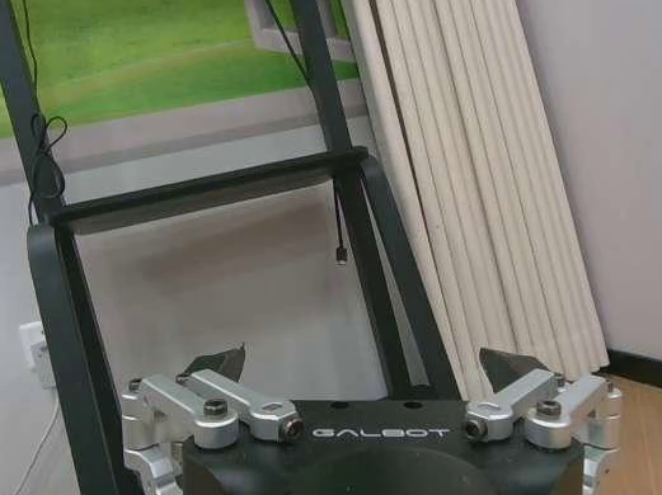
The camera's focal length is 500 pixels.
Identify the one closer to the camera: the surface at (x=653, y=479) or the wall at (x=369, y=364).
the surface at (x=653, y=479)
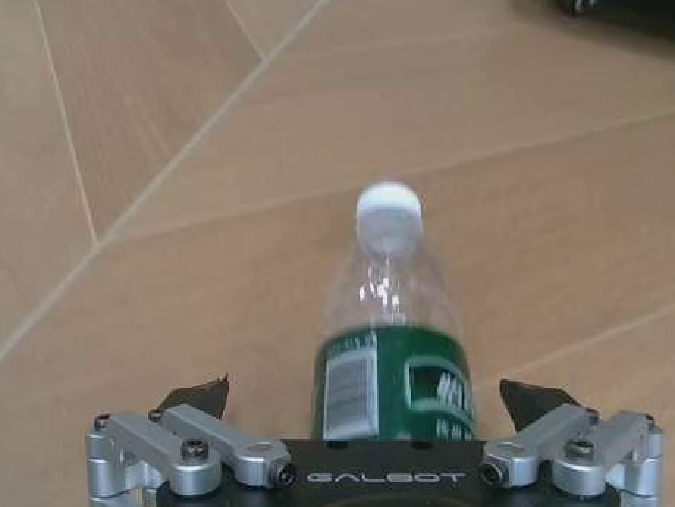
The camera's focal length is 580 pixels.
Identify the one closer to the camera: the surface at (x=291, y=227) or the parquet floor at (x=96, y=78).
the surface at (x=291, y=227)
